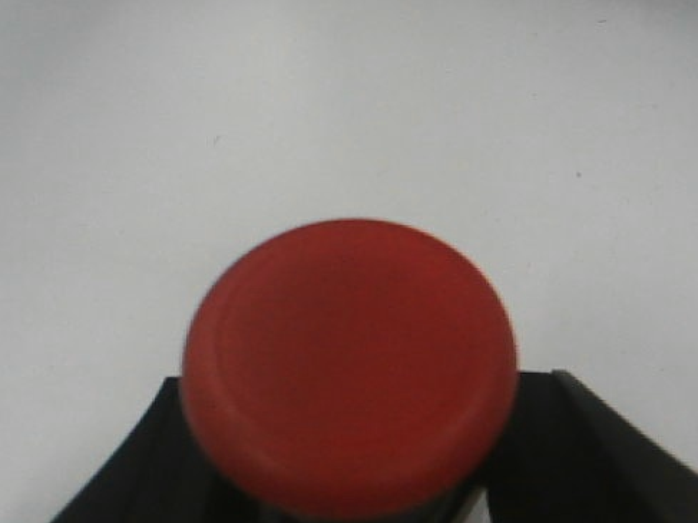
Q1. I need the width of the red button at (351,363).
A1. It measures about 1.5 inches.

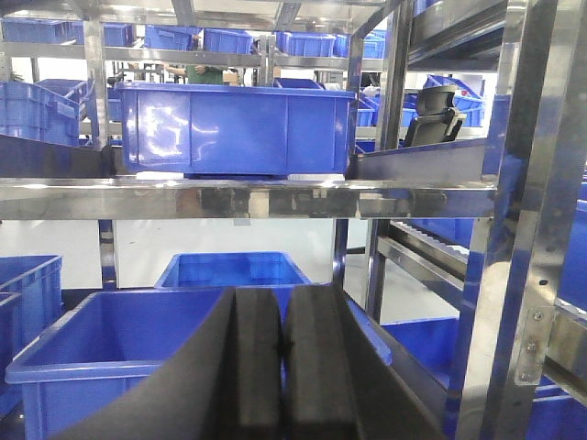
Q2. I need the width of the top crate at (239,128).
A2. It measures about 6.5 inches.

